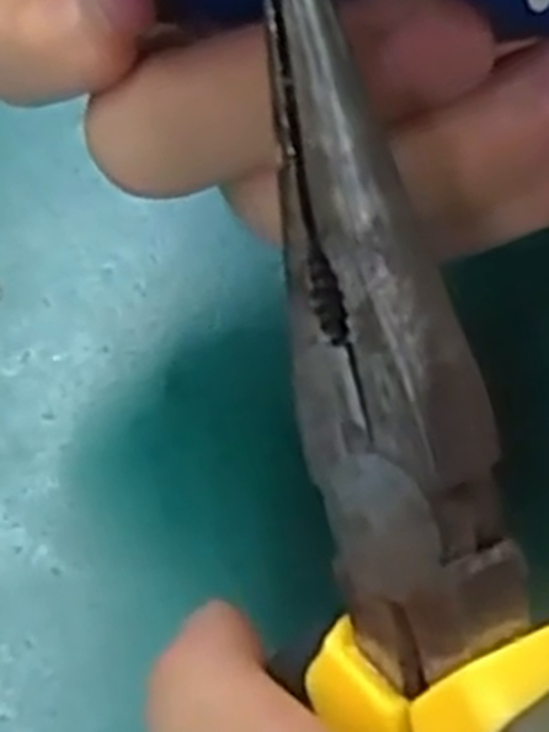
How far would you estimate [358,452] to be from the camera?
0.114 m

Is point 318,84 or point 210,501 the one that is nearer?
point 318,84

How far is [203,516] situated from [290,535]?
0.63 inches

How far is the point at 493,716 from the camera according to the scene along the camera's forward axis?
0.340ft

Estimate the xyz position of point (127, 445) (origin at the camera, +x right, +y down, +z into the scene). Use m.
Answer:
(-0.028, 0.015, 0.208)

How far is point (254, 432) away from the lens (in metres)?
0.210

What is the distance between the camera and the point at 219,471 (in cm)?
20.6

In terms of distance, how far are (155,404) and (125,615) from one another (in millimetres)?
42

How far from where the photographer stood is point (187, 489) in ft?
0.669

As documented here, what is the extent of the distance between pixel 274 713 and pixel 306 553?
0.081m

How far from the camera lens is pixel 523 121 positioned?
5.34 inches

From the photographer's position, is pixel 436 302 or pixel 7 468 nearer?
pixel 436 302

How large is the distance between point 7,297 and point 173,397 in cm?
4.0

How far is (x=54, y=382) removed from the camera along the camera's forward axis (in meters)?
0.214

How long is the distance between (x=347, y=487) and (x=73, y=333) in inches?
4.57

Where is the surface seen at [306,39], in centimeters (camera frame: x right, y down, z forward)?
(0.3, -3.1, 10.6)

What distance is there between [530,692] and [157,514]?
0.106 metres

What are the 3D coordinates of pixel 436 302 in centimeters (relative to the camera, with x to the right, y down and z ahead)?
(1.5, -0.6, 10.6)

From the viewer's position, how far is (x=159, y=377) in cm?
21.6

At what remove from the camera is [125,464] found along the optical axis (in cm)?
20.6
